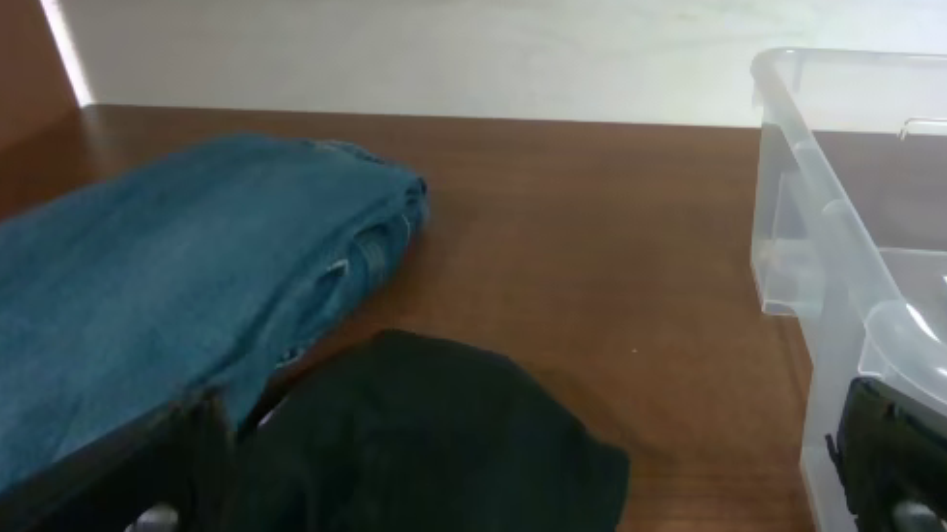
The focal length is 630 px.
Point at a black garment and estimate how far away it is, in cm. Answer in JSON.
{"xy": [416, 445], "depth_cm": 24.9}
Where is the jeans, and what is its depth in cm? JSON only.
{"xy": [142, 295], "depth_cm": 29.9}
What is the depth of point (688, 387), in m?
0.33
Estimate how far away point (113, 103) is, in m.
0.68
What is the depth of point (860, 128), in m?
0.39
